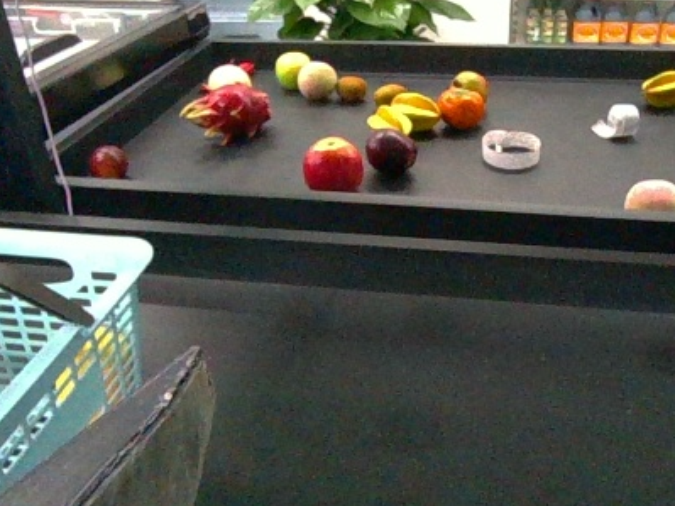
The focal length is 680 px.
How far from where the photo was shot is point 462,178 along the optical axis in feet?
3.554

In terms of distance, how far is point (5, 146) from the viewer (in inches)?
37.34

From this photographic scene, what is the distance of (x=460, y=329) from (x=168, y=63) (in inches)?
40.36

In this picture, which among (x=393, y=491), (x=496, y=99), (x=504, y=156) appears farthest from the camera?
(x=496, y=99)

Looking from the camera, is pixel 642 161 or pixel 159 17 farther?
pixel 159 17

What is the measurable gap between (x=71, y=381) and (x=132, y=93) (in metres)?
0.914

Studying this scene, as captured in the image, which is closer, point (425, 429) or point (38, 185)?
point (425, 429)

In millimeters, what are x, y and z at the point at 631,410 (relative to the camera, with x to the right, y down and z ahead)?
(289, 155, 641)

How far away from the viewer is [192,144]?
1281 mm

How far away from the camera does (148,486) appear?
84 mm

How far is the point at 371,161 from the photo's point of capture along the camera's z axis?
1.133 meters

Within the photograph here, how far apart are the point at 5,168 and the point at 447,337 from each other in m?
0.647

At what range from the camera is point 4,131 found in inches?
36.87

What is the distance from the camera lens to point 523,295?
79.4 cm

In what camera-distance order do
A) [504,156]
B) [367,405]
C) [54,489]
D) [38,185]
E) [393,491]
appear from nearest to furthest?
[54,489]
[393,491]
[367,405]
[38,185]
[504,156]

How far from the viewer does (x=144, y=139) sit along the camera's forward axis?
51.68 inches

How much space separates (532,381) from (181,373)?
64.5 cm

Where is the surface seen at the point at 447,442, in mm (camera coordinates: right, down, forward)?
(104, 178, 638)

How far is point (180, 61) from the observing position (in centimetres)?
149.5

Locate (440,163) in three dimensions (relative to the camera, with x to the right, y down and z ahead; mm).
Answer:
(178, -154, 1138)

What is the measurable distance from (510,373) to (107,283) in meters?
0.405

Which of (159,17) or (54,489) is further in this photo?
(159,17)

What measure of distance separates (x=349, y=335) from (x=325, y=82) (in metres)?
0.784
